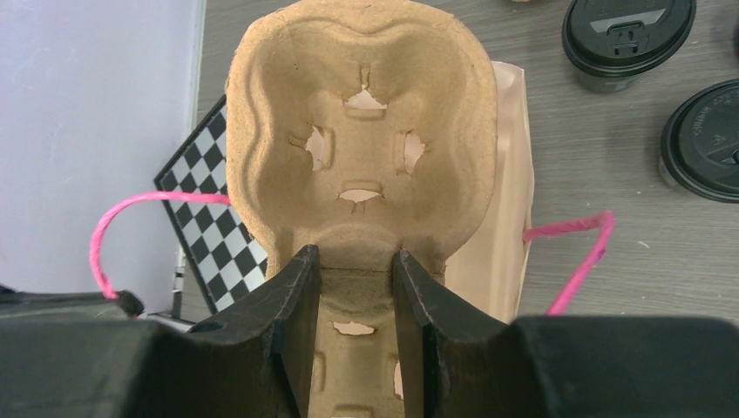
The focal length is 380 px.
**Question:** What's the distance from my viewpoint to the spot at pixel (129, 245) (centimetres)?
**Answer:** 64.3 centimetres.

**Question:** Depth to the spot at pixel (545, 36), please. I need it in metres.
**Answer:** 0.416 metres.

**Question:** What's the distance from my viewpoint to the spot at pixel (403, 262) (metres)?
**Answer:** 0.127 metres.

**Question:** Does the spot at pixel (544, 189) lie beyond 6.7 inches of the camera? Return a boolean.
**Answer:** True

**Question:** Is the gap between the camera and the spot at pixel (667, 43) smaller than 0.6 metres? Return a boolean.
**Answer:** True

